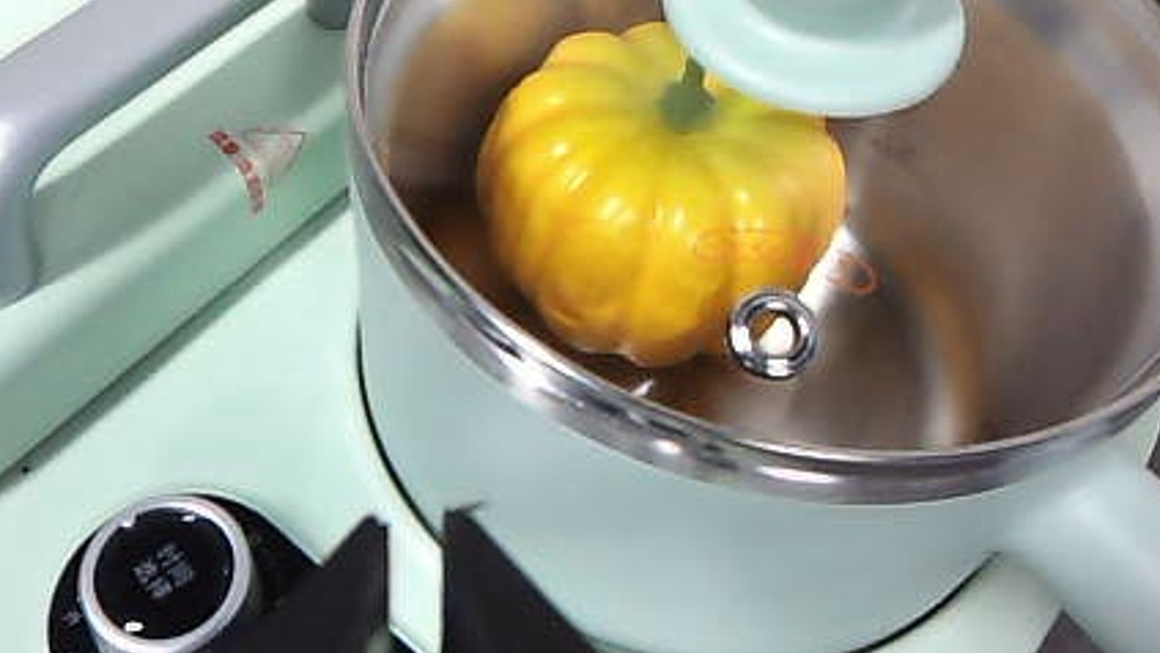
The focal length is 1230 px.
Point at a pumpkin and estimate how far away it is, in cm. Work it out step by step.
Pixel: (637, 223)
Edge pixels: (497, 110), (779, 284)
Apparent span = √((779 − 497)² + (284 − 110)²) = 331 px
Real span ≈ 7.2 cm
Distance from the camera = focal length × real span / apparent span = 1230 × 7.2 / 331 = 26.8 cm
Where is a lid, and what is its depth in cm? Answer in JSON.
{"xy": [1048, 237], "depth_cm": 25.1}
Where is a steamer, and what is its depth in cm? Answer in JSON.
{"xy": [610, 539], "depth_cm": 21.3}
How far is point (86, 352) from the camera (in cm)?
26.7
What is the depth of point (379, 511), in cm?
26.8
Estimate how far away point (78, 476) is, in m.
0.27
